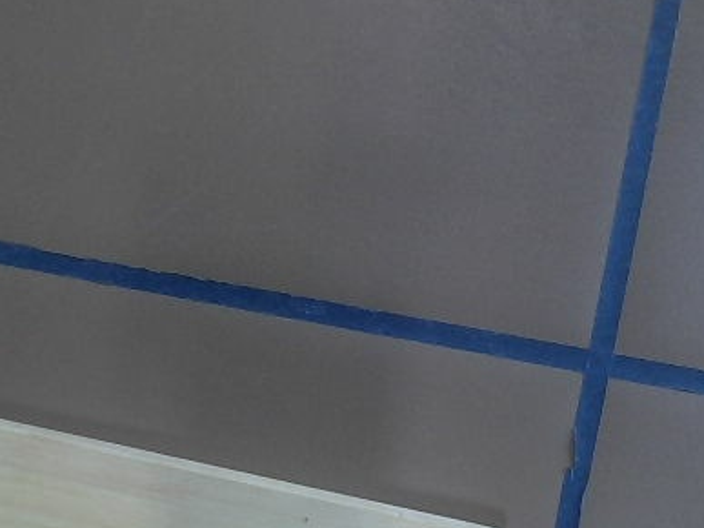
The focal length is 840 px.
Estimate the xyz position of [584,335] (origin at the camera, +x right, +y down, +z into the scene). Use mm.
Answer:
(96, 29, 340)

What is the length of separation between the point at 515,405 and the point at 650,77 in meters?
0.14

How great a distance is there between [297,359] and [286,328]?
14mm

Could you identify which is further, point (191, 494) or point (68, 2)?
point (68, 2)

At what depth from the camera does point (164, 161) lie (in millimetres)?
367

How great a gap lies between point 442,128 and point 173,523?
0.20 m

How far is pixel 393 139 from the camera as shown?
35.6 cm

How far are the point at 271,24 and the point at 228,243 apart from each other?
9.4cm

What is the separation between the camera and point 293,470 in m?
0.35

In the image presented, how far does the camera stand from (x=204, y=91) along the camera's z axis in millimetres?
367

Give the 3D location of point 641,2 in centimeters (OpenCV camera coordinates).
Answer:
(11.9, -10.7, 34.9)

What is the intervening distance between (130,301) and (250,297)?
5.2cm

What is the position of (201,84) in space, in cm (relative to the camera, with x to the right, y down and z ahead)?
(-6.4, -7.6, 36.8)

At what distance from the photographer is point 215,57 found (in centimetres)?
36.8

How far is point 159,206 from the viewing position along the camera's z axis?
36.5 centimetres

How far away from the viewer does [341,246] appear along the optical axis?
0.35m

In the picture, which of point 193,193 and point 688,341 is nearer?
point 688,341

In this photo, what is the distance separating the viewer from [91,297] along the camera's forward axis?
36.5cm

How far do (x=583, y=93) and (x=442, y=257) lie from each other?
3.49 inches

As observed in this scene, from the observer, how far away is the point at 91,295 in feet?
1.20
